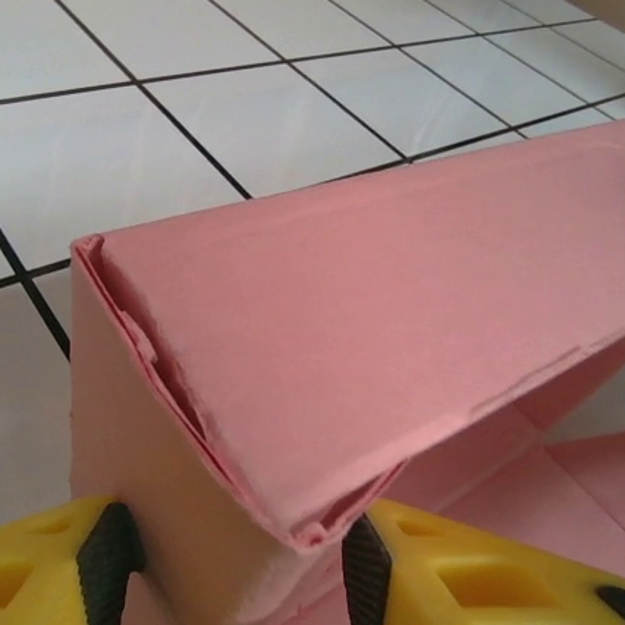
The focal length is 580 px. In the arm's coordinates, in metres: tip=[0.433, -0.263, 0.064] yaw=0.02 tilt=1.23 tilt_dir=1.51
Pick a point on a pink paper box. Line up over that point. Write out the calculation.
Pink paper box: at (304, 354)
Spot straight below the gripper: (236, 524)
Gap right in the picture ≈ -0.002 m
Gap up in the picture ≈ 0.003 m
Picture right, in the arm's axes = (cos(yaw), sin(yaw)) = (cos(0.02), sin(0.02)) = (1.000, 0.020)
Picture up, in the arm's axes = (-sin(yaw), cos(yaw)) = (-0.020, 1.000)
Move = gap right × picture right + gap up × picture up = -0.002 × (1.000, 0.020) + 0.003 × (-0.020, 1.000) = (-0.002, 0.003) m
Target = tip + move = (0.433, -0.263) + (-0.002, 0.003) = (0.431, -0.260) m
Distance to move = √((-0.002)² + 0.003²) = 0.004 m
Lined up already (within 0.02 m)? 0.004 < 0.02, so yes
